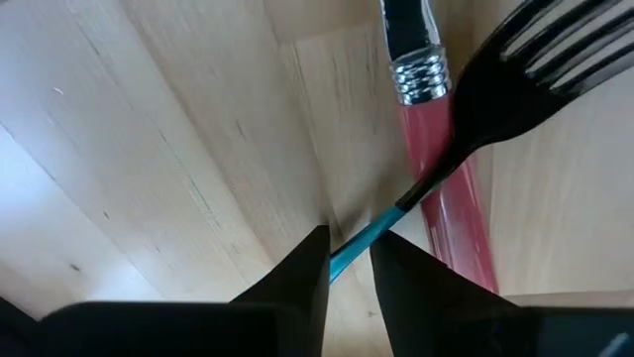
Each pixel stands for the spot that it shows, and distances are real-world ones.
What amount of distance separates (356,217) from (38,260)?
0.138m

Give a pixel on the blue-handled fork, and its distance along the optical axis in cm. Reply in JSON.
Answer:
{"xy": [515, 80], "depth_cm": 7.0}

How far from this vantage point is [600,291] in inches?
4.32

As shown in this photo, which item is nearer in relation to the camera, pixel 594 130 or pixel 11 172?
pixel 594 130

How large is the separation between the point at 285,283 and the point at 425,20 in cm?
6.0

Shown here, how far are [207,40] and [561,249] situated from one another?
118mm

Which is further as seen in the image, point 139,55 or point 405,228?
point 405,228

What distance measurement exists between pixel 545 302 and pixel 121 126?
154 mm

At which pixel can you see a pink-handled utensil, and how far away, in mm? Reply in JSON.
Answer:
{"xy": [447, 188], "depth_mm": 89}

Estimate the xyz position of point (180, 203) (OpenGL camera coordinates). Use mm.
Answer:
(-46, -7, -106)

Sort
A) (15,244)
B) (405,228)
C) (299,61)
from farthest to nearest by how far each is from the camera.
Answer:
(15,244) > (405,228) > (299,61)

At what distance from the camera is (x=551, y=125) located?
76 millimetres

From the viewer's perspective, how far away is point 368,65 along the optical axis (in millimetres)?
73

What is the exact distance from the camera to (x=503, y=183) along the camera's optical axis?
88mm

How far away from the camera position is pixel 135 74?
80 mm

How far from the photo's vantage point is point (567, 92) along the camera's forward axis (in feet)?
0.231

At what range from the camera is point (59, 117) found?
0.295 ft

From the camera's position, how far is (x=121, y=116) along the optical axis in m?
0.088

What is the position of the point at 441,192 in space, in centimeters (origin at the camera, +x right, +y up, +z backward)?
(3.4, -0.3, -9.0)
